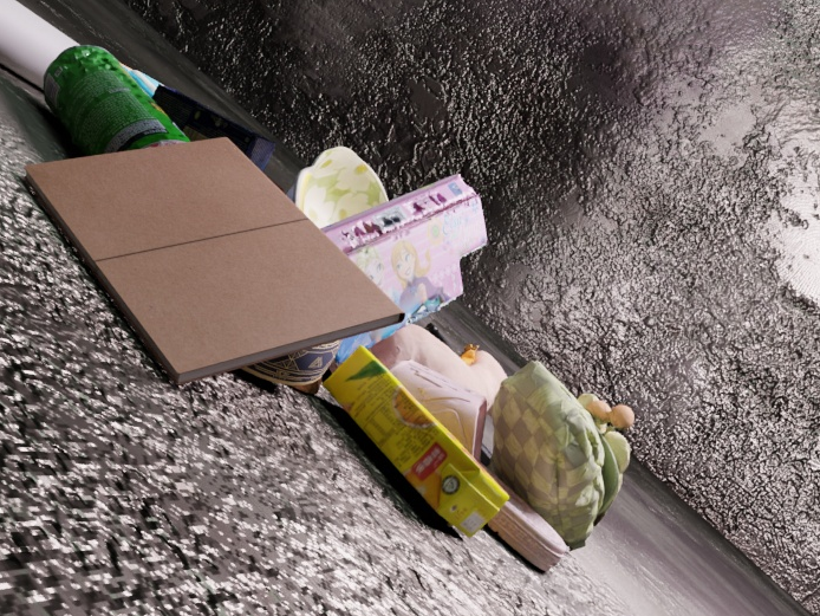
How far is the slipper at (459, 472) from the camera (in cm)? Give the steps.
Opposite edges: (338, 368), (549, 571)
True size across the view ≈ 22.0 cm
Apparent size = √((549 − 338)² + (571 − 368)²) = 293 px
Focal length ≈ 1080 px
Depth = focal length × true size / apparent size = 1080 × 22.0 / 293 = 81.1 cm
